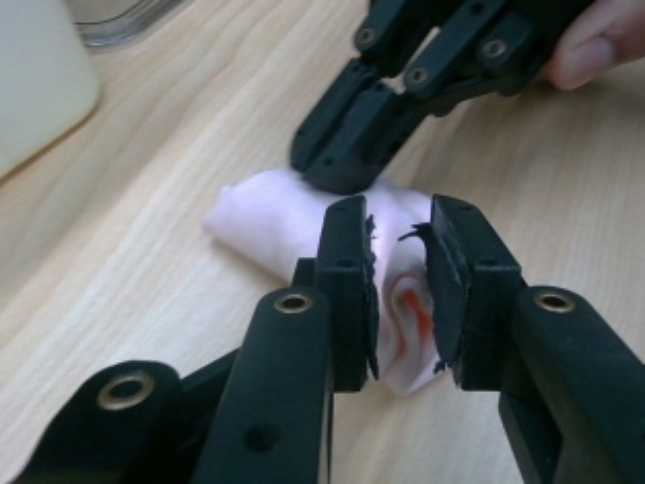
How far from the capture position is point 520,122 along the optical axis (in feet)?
0.656

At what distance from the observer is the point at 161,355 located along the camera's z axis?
148 millimetres

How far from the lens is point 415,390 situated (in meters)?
0.136

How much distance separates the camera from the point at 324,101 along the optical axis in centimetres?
14.8

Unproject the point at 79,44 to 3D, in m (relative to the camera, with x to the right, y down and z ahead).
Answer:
(-0.099, -0.081, 0.193)

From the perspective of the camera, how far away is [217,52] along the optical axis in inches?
9.21

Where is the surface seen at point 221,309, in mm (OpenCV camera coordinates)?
(-34, 23, 156)

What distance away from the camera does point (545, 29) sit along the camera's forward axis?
0.112m

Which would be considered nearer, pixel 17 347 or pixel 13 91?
pixel 17 347

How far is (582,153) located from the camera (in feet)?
0.620

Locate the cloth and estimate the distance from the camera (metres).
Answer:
(262, 213), 0.147 metres

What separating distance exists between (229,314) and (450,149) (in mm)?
115

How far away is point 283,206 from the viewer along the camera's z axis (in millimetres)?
144

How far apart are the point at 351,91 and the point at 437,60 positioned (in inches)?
1.17

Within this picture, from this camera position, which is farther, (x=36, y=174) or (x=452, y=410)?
(x=36, y=174)

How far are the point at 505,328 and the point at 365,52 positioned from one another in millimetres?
105

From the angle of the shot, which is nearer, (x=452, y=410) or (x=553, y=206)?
(x=452, y=410)

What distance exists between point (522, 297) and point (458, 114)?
15.7cm
